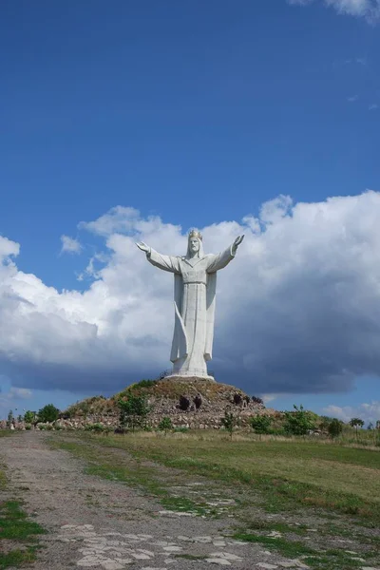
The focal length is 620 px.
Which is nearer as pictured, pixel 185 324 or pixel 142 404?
pixel 142 404

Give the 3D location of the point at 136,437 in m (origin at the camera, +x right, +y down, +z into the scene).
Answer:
(-2.79, 7.91, 32.34)

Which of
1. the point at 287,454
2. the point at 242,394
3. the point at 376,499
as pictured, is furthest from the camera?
the point at 242,394

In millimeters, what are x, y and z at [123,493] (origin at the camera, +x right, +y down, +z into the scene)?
(-1414, 4403, 13156)

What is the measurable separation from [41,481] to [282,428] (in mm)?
29113

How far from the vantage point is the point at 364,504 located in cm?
1341

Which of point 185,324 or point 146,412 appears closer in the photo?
point 146,412

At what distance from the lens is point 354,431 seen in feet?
144

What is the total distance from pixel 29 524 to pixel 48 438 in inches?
877

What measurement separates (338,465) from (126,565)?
17286 mm

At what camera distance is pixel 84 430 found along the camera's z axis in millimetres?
38812

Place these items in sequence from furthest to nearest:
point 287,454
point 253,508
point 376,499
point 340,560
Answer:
point 287,454 > point 376,499 > point 253,508 > point 340,560

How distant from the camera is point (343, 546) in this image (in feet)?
29.4

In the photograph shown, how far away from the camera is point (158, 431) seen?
119 feet

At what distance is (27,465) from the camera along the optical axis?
700 inches

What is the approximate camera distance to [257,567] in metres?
7.24

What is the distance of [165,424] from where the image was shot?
124 feet

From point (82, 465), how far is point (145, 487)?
185 inches

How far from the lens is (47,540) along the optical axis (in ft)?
26.6

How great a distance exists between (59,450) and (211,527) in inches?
589

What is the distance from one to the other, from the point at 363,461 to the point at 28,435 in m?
16.9

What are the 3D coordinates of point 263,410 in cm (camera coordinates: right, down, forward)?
(614, 1050, 5200)

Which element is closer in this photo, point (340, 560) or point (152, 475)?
point (340, 560)
